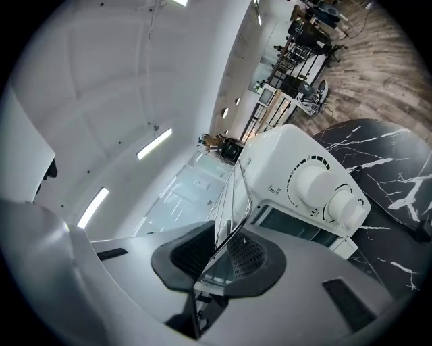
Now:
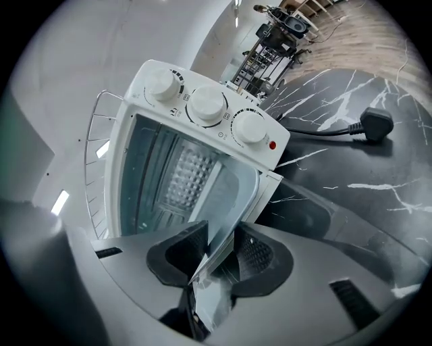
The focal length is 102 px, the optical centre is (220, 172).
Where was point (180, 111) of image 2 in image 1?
[320, 211]
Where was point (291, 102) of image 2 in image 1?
[368, 153]
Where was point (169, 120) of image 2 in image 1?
[306, 217]
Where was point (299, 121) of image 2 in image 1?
[376, 186]
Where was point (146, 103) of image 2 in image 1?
[289, 202]
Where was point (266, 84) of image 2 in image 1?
[305, 84]
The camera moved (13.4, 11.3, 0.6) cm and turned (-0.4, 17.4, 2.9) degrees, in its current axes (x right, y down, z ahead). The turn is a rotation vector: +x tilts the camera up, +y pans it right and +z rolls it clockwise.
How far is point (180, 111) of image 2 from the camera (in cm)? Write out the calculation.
In image 1: (320, 211)
Lens distortion: too large to triangulate
Estimated depth: about 10.9 cm
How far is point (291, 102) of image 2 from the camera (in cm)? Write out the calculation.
In image 1: (368, 153)
Lens distortion: too large to triangulate
Estimated depth: about 19.7 cm
